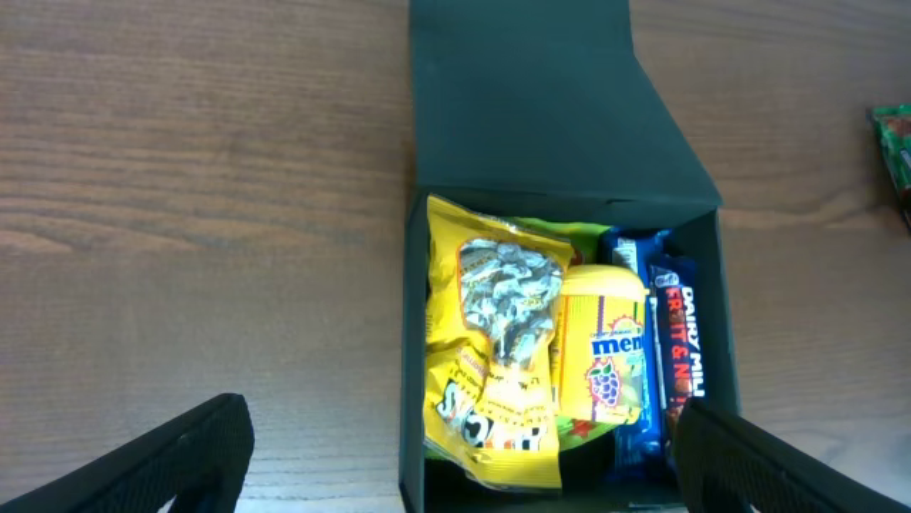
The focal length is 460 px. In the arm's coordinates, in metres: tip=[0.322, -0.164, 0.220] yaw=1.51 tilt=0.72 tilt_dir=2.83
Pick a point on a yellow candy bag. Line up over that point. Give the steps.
Yellow candy bag: at (498, 264)
Spot straight below the gripper: (383, 383)
Offset right in the picture: about 0.057 m
Offset up in the picture: about 0.070 m
Picture right, in the arm's axes = (cos(yaw), sin(yaw)) = (cos(1.51), sin(1.51)) = (0.061, 0.998)
Picture up, in the arm's axes = (-sin(yaw), cos(yaw)) = (-0.998, 0.061)
Move = offset right * picture right + offset up * picture up = 0.057 * (0.061, 0.998) + 0.070 * (-0.998, 0.061) = (-0.066, 0.061) m
Target = tip + move = (0.322, -0.164) + (-0.066, 0.061) = (0.256, -0.103) m
Distance to move = sqrt((-0.066)^2 + 0.061^2) = 0.090 m
Already lined up (within 0.02 m)? 0.090 >= 0.02, so no
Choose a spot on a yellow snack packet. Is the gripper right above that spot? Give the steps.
Yellow snack packet: at (595, 348)
Spot straight below the gripper: (383, 383)
Offset right in the picture: about 0.117 m
Offset up in the picture: about 0.023 m
Picture right, in the arm's axes = (cos(yaw), sin(yaw)) = (cos(1.51), sin(1.51)) = (0.061, 0.998)
Picture up, in the arm's axes = (-sin(yaw), cos(yaw)) = (-0.998, 0.061)
Move = offset right * picture right + offset up * picture up = 0.117 * (0.061, 0.998) + 0.023 * (-0.998, 0.061) = (-0.016, 0.118) m
Target = tip + move = (0.322, -0.164) + (-0.016, 0.118) = (0.306, -0.046) m
Distance to move = sqrt((-0.016)^2 + 0.118^2) = 0.119 m
Lined up (within 0.02 m)? 0.119 >= 0.02, so no
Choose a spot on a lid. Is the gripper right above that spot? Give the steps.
Lid: at (543, 116)
Spot straight below the gripper: (383, 383)
Offset right in the picture: about 0.095 m
Offset up in the picture: about 0.180 m
Picture right, in the arm's axes = (cos(yaw), sin(yaw)) = (cos(1.51), sin(1.51)) = (0.061, 0.998)
Picture up, in the arm's axes = (-sin(yaw), cos(yaw)) = (-0.998, 0.061)
Move = offset right * picture right + offset up * picture up = 0.095 * (0.061, 0.998) + 0.180 * (-0.998, 0.061) = (-0.174, 0.106) m
Target = tip + move = (0.322, -0.164) + (-0.174, 0.106) = (0.148, -0.058) m
Distance to move = sqrt((-0.174)^2 + 0.106^2) = 0.204 m
Lined up (within 0.02 m)? 0.204 >= 0.02, so no
